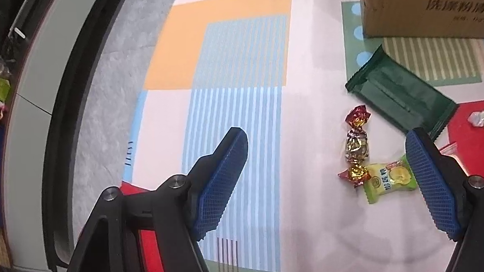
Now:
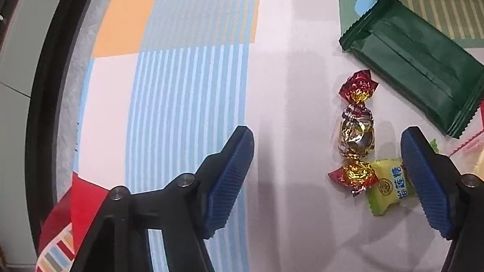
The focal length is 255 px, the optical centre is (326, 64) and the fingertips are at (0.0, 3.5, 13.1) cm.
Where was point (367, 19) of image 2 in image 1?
[365, 69]
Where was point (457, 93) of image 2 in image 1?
[428, 119]
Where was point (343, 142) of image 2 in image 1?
[347, 152]
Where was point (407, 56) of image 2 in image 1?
[392, 95]
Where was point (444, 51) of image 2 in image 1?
[418, 90]
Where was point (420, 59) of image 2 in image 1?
[401, 97]
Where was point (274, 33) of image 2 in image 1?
[299, 79]
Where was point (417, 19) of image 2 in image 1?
[400, 68]
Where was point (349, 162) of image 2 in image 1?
[352, 166]
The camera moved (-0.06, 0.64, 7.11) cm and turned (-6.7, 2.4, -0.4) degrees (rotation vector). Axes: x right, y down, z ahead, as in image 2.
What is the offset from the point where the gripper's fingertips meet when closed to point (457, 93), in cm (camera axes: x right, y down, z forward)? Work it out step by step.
Same point in image 1: (428, 119)
Lens distortion: too large to triangulate
Depth ≈ 13.6 cm
Right of the camera ≈ 7.8 cm
Down from the camera ≈ 1.7 cm
From the fingertips = (right, down, depth) - fingertips = (7.8, 1.7, 13.6) - (0.0, 3.5, 13.1) = (7.8, -1.8, 0.5) cm
Between the fingers? no
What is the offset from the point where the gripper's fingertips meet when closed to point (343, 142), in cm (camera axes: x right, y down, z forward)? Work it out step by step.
Same point in image 1: (347, 152)
Lens distortion: too large to triangulate
Depth ≈ 12.0 cm
Right of the camera = (x - centre x) · depth / focal length = (343 - 326) · 12.0 / 255 = 0.8 cm
Down from the camera = (y - centre y) · depth / focal length = (142 - 64) · 12.0 / 255 = 3.7 cm
From the fingertips = (right, down, depth) - fingertips = (0.8, 3.7, 12.0) - (0.0, 3.5, 13.1) = (0.8, 0.2, -1.1) cm
Between the fingers? yes
